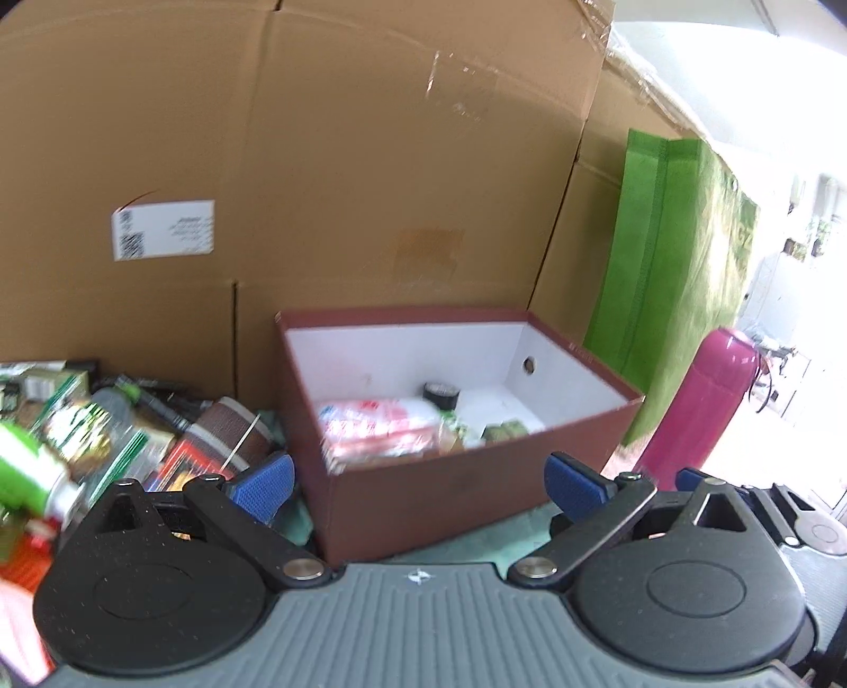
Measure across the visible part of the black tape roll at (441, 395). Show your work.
Physical size ≈ 3.9 cm
Edges: (422, 392), (457, 400)
Apparent size = √((457 − 422)² + (400 − 392)²) = 36 px
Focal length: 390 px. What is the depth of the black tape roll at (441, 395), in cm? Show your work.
Distance from the camera = focal length × physical size ÷ apparent size = 390 × 3.9 ÷ 36 = 42.2 cm
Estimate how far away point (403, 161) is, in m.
0.29
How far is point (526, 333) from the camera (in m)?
0.45
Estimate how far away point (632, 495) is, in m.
0.08
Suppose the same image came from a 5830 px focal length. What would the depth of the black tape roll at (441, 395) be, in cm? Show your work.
Distance from the camera = focal length × physical size ÷ apparent size = 5830 × 3.9 ÷ 36 = 631.6 cm
